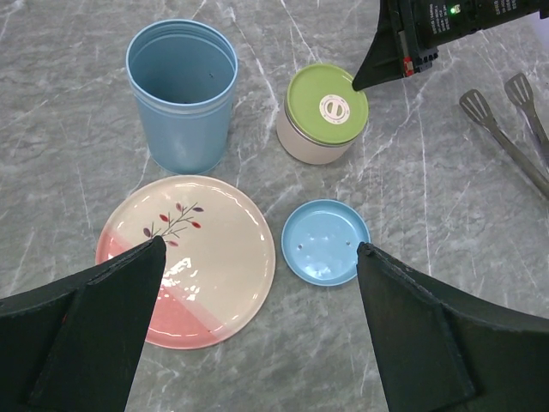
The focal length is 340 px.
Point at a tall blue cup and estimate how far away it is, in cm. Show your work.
Pixel: (182, 63)
Opposite edges: (181, 20), (181, 173)
Apparent size = 173 - 20 = 153 px
Actual size ≈ 17.9 cm
Distance = focal length * actual size / apparent size = 340 * 17.9 / 153 = 39.8 cm
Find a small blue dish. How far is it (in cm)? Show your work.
Pixel: (322, 232)
Opposite edges: (307, 281), (339, 202)
Apparent size = sqrt((339 - 307)^2 + (281 - 202)^2) = 85 px
Actual size ≈ 11.2 cm
Distance = focal length * actual size / apparent size = 340 * 11.2 / 85 = 44.8 cm
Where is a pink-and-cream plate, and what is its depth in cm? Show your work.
Pixel: (214, 231)
Opposite edges: (146, 186), (238, 331)
Apparent size = sqrt((238 - 146)^2 + (331 - 186)^2) = 172 px
Actual size ≈ 20.9 cm
Distance = focal length * actual size / apparent size = 340 * 20.9 / 172 = 41.3 cm
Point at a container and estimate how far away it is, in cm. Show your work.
Pixel: (322, 118)
Opposite edges: (299, 160), (344, 71)
Apparent size = sqrt((344 - 299)^2 + (160 - 71)^2) = 100 px
Actual size ≈ 13.6 cm
Distance = focal length * actual size / apparent size = 340 * 13.6 / 100 = 46.2 cm
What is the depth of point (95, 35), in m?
0.489
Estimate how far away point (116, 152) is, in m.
0.439
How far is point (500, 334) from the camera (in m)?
0.055
